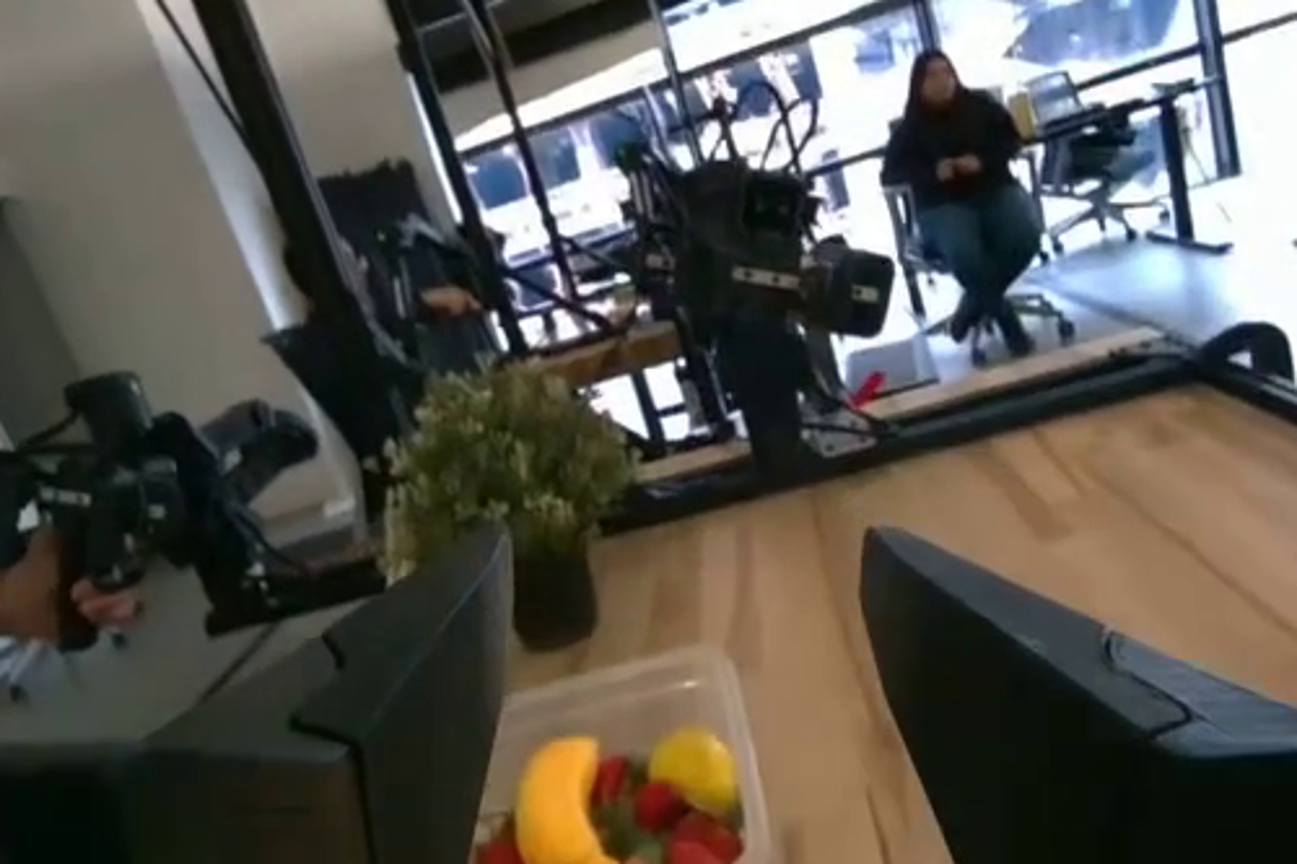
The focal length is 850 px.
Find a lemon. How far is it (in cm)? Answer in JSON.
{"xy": [693, 766], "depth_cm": 41.4}
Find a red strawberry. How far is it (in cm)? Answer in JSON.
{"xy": [660, 805], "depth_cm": 40.1}
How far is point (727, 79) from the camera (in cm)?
405.4
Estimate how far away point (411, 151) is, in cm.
404.0
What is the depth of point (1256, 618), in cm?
43.8
